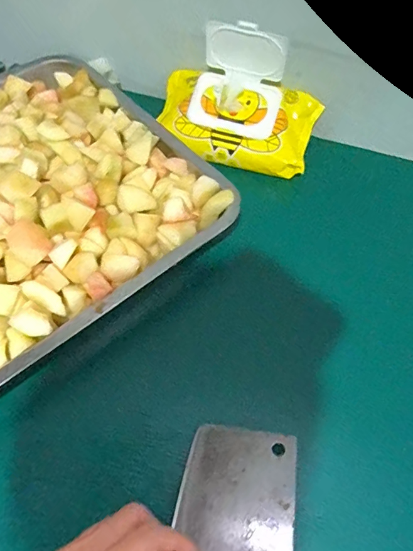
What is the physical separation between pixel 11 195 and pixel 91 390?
0.620 feet

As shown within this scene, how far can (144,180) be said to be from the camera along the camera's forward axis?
1.391 ft

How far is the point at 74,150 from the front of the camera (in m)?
0.416

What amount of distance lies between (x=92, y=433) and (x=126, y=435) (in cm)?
3.3

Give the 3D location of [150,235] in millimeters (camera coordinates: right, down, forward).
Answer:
(-51, -37, 393)

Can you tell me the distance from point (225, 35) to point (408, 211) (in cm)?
27.5

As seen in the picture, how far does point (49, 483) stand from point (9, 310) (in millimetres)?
160

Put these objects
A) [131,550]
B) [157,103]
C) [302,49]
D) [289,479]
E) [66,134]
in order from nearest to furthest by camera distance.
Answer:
[131,550]
[289,479]
[66,134]
[302,49]
[157,103]

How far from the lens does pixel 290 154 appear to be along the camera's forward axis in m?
0.466

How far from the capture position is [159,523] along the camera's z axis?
266 millimetres

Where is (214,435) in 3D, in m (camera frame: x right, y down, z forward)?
(0.006, 0.125, 0.333)

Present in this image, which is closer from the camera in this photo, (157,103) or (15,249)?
(15,249)

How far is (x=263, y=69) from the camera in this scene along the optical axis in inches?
18.12

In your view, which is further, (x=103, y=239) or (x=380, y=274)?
(x=380, y=274)

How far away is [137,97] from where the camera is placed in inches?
22.22

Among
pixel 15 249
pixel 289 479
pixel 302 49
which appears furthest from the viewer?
pixel 302 49

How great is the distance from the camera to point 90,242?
0.384 m

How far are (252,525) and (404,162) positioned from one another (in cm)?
40.5

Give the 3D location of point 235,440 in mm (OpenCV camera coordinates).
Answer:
(22, 128, 330)

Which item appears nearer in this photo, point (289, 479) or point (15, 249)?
point (289, 479)

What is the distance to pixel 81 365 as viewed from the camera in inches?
15.39

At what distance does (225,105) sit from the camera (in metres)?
0.473
